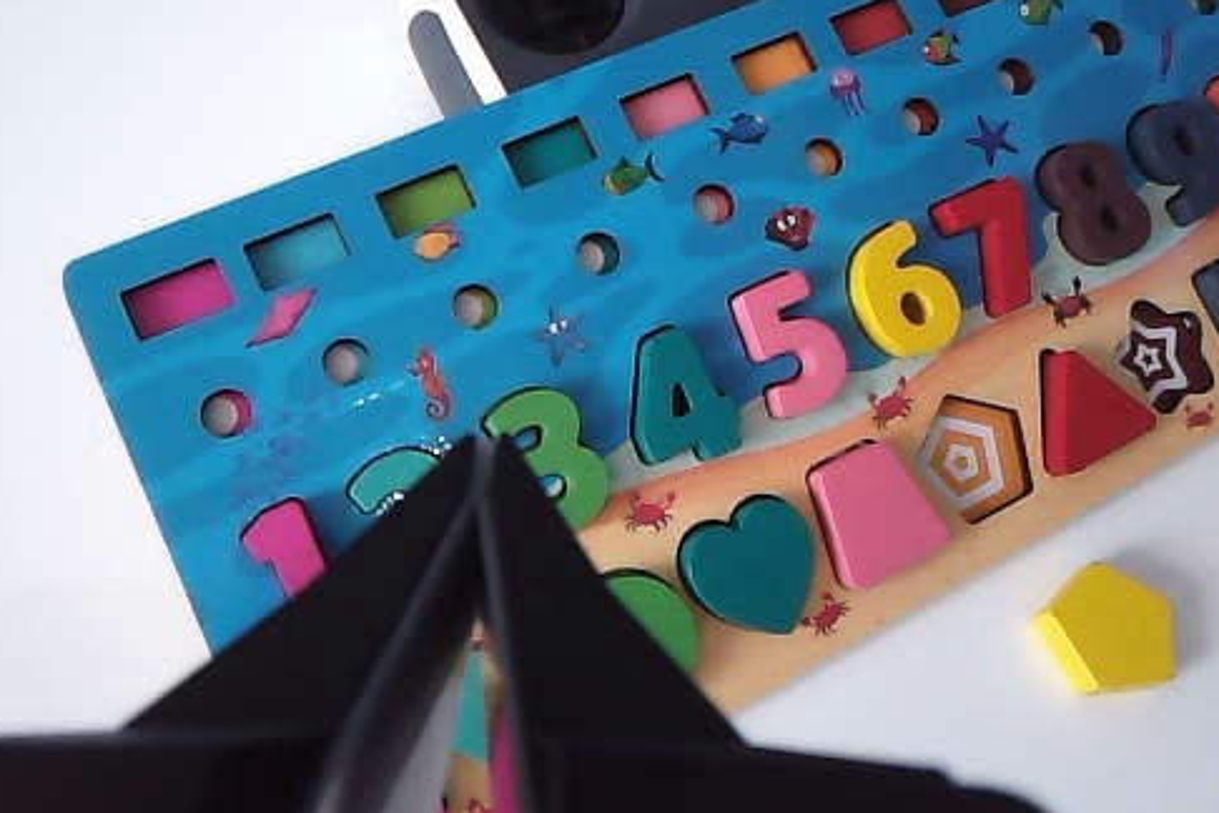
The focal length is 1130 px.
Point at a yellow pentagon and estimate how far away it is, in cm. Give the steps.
Pixel: (1107, 623)
Edge pixels: (1040, 631), (1172, 622)
Size in pixels = √((1172 - 1040)² + (631 - 622)²) = 132 px
True size ≈ 3.6 cm
Distance from the camera = focal length × true size / size in pixels = 1130 × 3.6 / 132 = 30.8 cm
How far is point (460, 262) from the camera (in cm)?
31.2
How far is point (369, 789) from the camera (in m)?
0.093
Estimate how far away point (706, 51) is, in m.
0.342
